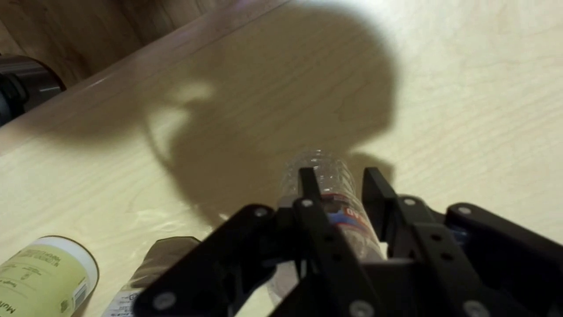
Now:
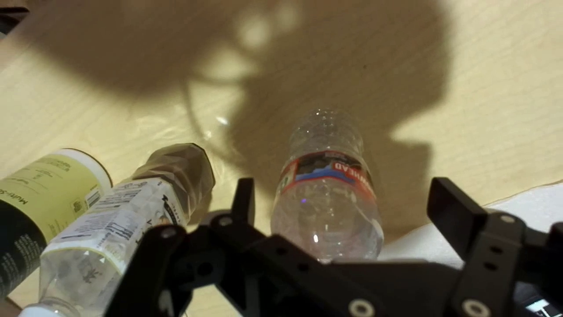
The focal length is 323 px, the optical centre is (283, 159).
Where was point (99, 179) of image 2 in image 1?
[87, 271]
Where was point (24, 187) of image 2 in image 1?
[12, 292]
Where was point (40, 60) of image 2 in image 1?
[41, 151]
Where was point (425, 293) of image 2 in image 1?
on the gripper
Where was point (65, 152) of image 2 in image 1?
[53, 241]
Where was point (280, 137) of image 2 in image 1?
hidden
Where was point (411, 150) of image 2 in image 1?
hidden
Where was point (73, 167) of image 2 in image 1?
[62, 261]
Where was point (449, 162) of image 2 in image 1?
hidden
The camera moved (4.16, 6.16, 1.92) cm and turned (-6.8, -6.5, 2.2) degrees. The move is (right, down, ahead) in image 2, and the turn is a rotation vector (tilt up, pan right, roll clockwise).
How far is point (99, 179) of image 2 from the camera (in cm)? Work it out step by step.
Same point in image 1: (87, 271)
Lens distortion: small
Without the rotation = (87, 271) rotated by (6.8, 6.5, -2.2) degrees = (143, 231)
Disparity in y = 231 - 179 = 52 px
Pixels from centre = 231 - 159 = 72 px
Depth = (focal length * move down - pixels from centre * move ahead) / disparity = (323 * 6.16 - 72 * 1.92) / 52 = (1989.68 - 138.24) / 52 = 1851.44 / 52 = 35.6 cm
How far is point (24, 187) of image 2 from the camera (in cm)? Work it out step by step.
Same point in image 1: (12, 292)
Lens distortion: small
Without the rotation = (12, 292) rotated by (6.8, 6.5, -2.2) degrees = (82, 249)
Disparity in y = 249 - 187 = 62 px
Pixels from centre = 249 - 159 = 90 px
Depth = (focal length * move down - pixels from centre * move ahead) / disparity = (323 * 6.16 - 90 * 1.92) / 62 = (1989.68 - 172.8) / 62 = 1816.88 / 62 = 29.3 cm
